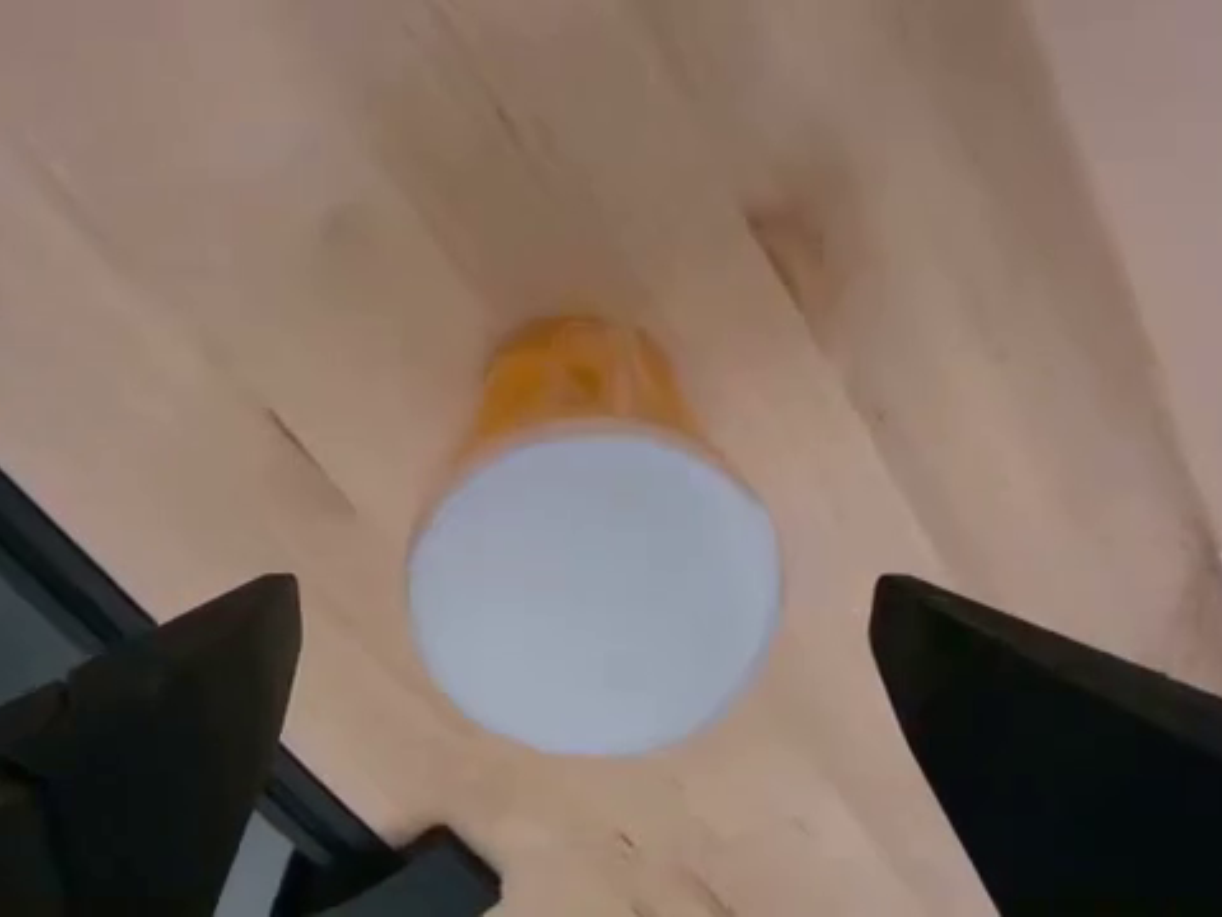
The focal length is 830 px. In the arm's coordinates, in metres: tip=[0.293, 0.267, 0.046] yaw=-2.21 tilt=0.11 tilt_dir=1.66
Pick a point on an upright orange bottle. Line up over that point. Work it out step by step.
Upright orange bottle: at (586, 574)
Where the gripper would land: (598, 602)
Offset right in the picture ≈ -0.002 m
Offset up in the picture ≈ 0.012 m
Picture right, in the arm's axes = (cos(yaw), sin(yaw)) = (cos(-2.21), sin(-2.21)) = (-0.597, -0.803)
Picture up, in the arm's axes = (-sin(yaw), cos(yaw)) = (0.803, -0.597)
Move = offset right × picture right + offset up × picture up = -0.002 × (-0.597, -0.803) + 0.012 × (0.803, -0.597) = (0.011, -0.006) m
Goal = tip + move = (0.293, 0.267) + (0.011, -0.006) = (0.304, 0.261) m
Distance to move = √(0.011² + (-0.006)²) = 0.013 m
Lined up to begin with (within 0.02 m)? 0.013 < 0.02, so yes
